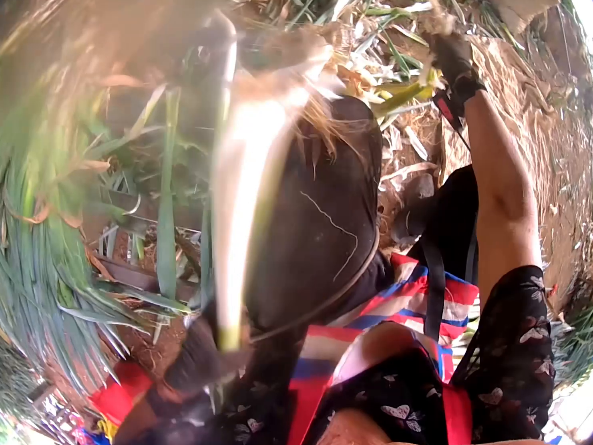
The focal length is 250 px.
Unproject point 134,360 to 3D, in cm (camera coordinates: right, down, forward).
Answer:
(-70.0, 61.9, 77.7)

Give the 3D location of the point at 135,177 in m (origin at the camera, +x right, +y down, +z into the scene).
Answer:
(-0.521, -0.142, 0.666)

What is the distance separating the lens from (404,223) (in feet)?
2.489

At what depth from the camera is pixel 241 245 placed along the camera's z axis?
248mm

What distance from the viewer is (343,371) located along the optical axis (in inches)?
7.64

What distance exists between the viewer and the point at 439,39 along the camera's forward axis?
26.8cm

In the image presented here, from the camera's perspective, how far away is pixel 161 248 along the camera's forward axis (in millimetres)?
377

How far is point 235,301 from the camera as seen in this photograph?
253 millimetres

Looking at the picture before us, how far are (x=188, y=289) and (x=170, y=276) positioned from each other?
45mm

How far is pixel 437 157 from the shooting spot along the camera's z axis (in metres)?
0.754

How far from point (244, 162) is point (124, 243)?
73.8cm

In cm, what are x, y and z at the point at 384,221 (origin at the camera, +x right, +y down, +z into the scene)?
(28.6, -0.1, 76.9)

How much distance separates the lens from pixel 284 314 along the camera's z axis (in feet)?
1.151

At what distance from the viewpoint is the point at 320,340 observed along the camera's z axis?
258mm

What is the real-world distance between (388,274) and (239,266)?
249 millimetres
